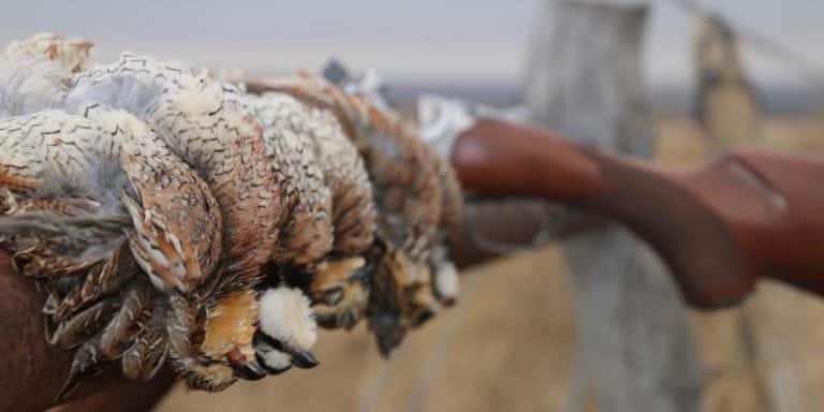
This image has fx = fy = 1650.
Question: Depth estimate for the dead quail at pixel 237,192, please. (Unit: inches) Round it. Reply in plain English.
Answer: 29 inches.

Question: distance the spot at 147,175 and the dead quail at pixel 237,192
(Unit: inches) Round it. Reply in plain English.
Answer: Just about 2 inches.

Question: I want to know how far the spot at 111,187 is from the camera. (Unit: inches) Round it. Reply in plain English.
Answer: Around 28 inches.

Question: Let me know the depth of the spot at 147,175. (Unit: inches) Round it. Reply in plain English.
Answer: Its depth is about 28 inches.

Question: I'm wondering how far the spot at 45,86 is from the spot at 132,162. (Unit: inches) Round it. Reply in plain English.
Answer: Looks like 3 inches.

